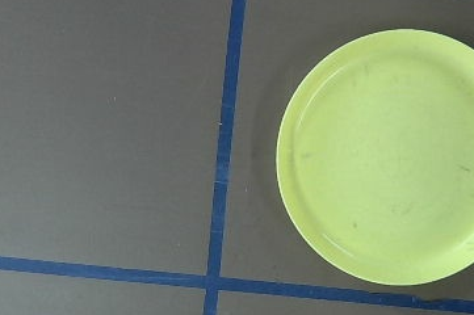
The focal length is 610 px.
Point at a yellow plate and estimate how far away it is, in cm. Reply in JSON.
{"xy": [403, 148], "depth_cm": 45.4}
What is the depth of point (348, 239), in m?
0.458
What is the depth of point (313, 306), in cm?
46.6
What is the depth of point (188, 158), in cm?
45.3
